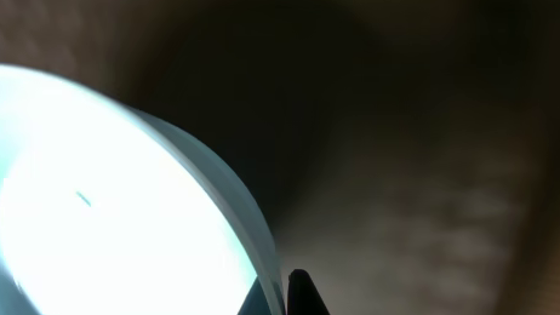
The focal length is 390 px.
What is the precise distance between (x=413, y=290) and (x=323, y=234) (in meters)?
0.04

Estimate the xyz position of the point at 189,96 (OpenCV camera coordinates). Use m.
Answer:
(-0.039, -0.027, 0.171)

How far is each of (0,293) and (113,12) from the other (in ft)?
0.39

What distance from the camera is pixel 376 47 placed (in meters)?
0.16

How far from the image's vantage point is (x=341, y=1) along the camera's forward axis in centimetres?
16.1

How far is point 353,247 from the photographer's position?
0.17 metres

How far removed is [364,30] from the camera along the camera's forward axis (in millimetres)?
161

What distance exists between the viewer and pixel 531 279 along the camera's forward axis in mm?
159

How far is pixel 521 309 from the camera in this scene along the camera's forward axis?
0.525 feet

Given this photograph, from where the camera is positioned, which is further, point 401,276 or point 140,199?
point 401,276

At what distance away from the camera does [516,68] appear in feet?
0.51

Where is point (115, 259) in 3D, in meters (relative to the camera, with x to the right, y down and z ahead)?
(-0.054, 0.034, 0.127)

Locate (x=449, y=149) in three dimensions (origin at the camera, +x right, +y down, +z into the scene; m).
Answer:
(0.068, -0.003, 0.160)

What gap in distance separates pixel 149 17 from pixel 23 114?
0.08m

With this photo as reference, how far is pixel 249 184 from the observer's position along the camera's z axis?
0.559 feet

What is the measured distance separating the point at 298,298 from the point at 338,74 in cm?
10.8

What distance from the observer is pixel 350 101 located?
0.16 m

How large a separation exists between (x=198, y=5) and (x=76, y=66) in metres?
0.06

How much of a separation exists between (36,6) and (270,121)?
0.394ft

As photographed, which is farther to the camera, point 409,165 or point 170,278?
point 409,165
